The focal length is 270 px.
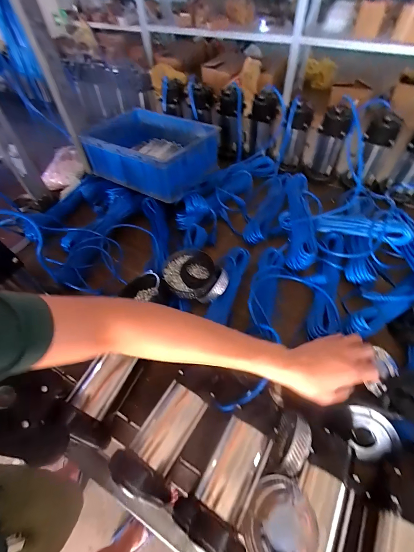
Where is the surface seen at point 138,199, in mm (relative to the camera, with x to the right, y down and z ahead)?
(-228, -257, 897)

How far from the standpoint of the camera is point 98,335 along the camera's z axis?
0.324 meters

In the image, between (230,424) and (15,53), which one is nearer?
(230,424)

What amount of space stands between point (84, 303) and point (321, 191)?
0.976m

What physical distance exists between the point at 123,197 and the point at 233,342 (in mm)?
665

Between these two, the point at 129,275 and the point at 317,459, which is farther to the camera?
the point at 129,275

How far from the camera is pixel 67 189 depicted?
3.405 feet

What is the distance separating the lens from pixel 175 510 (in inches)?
16.63

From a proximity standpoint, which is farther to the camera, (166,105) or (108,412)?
(166,105)

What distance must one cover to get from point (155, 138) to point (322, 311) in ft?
2.888

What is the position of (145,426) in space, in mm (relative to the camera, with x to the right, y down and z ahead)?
(-112, 273, 487)

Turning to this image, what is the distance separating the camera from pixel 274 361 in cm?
38.2

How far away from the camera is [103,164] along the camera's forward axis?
91.3 cm

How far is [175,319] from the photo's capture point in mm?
358

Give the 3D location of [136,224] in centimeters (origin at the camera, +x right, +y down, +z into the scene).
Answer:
(-21.7, -15.8, 83.1)

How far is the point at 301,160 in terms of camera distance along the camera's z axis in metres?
1.060

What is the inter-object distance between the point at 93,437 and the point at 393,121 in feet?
3.630

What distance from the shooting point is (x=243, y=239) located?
0.853 meters

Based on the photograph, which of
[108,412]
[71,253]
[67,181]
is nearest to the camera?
[108,412]

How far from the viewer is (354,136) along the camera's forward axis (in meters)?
0.876

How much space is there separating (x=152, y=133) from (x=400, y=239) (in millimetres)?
913

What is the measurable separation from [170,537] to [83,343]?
39.7 cm

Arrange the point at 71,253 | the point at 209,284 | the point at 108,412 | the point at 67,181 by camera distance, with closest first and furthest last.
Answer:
the point at 108,412
the point at 209,284
the point at 71,253
the point at 67,181
